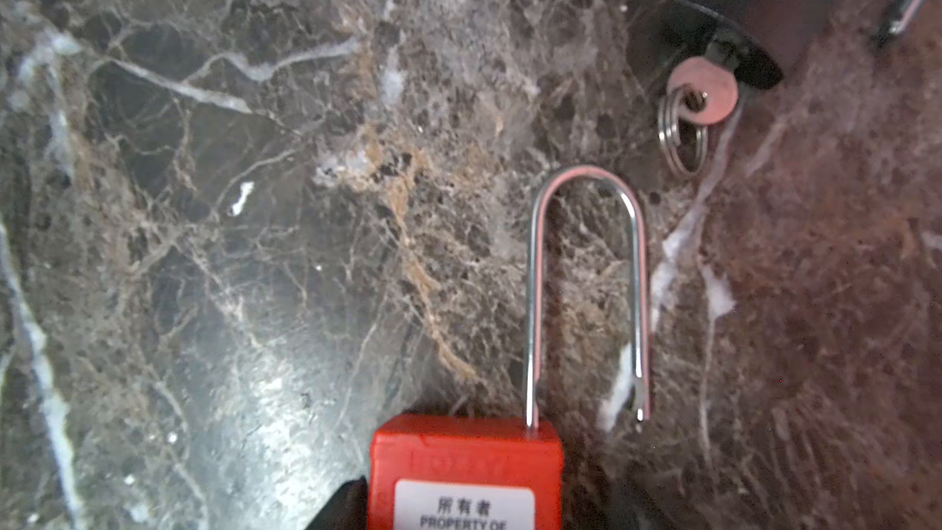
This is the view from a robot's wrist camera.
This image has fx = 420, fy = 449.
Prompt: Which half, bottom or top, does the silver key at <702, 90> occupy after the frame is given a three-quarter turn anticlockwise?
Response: Bottom.

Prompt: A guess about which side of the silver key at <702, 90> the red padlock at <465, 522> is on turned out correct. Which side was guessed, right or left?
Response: Left.

